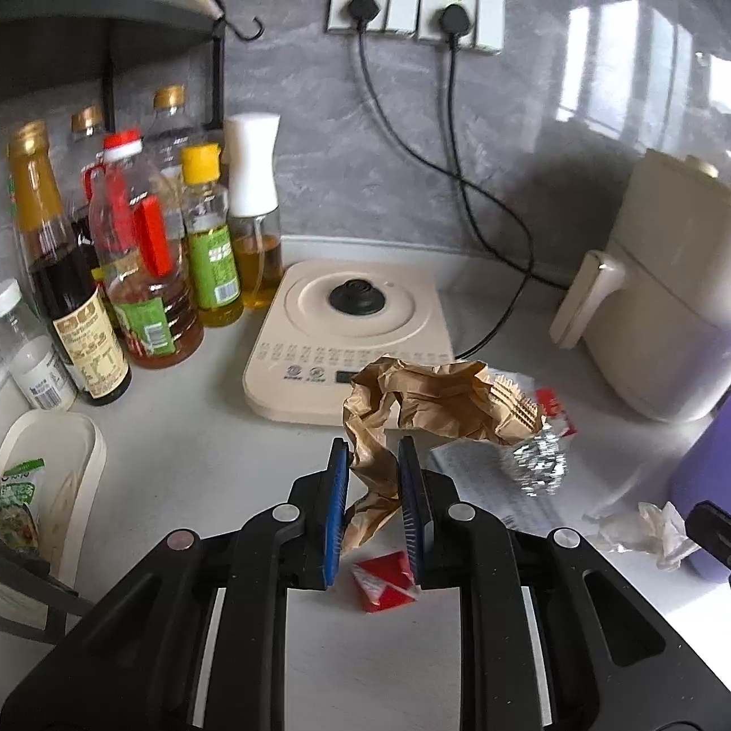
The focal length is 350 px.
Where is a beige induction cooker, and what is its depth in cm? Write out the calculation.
Location: (347, 333)
Edges: (257, 339), (453, 350)
Size in pixels = sqrt((453 - 257)^2 + (350 - 339)^2) = 196 px
Real size ≈ 17.1 cm
Depth = focal length * real size / size in pixels = 350 * 17.1 / 196 = 30.5 cm
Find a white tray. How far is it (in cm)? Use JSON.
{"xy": [83, 450], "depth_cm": 19.4}
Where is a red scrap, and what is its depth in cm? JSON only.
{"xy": [384, 580], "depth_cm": 17.5}
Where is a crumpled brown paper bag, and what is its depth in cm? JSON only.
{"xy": [427, 400], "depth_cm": 12.3}
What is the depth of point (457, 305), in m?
0.40
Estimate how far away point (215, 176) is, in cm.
25.0
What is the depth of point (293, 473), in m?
0.23
